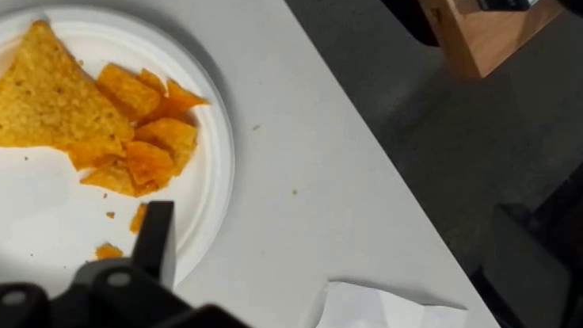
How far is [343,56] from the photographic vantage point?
1335mm

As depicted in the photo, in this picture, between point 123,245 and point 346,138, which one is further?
point 346,138

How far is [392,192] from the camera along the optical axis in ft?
1.17

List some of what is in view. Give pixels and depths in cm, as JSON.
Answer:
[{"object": "orange snacks", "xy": [48, 97], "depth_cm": 24.7}]

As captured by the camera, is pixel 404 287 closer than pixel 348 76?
Yes

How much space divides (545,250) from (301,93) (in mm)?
190

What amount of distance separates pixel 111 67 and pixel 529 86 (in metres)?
1.52

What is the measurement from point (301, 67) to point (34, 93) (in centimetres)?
13.7

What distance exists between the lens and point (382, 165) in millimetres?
348

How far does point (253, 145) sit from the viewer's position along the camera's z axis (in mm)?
307

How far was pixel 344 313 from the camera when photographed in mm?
356

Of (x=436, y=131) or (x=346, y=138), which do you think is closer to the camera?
(x=346, y=138)

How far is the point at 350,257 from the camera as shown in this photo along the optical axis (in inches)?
13.93

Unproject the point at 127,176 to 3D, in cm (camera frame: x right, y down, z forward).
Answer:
(-7.9, 0.6, 27.2)

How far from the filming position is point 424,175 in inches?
60.07

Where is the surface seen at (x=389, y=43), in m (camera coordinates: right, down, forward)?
(0.222, -0.279, 1.378)

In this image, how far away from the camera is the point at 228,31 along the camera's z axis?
0.29 metres

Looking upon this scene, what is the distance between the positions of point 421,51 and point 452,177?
348 millimetres
